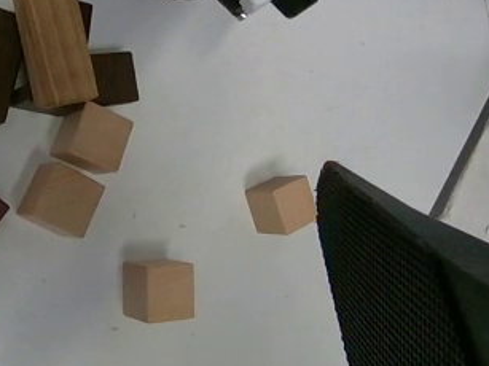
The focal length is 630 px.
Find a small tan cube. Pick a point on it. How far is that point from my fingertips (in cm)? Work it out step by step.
Where the fingertips would meet: pixel (133, 172), depth ≈ 14.9 cm
Small tan cube: pixel (158, 292), depth ≈ 33.4 cm
Forward = object depth − fingertip depth = 33.4 − 14.9 = 18.5 cm
Right of the fingertips ≈ 0.6 cm
Down from the fingertips ≈ 8.6 cm
Distance = √(forward² + right² + down²) = √(18.5² + 0.6² + 8.6²) = 20.4 cm
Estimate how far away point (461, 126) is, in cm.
53.0
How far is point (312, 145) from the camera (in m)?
0.443
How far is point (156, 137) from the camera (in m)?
0.381
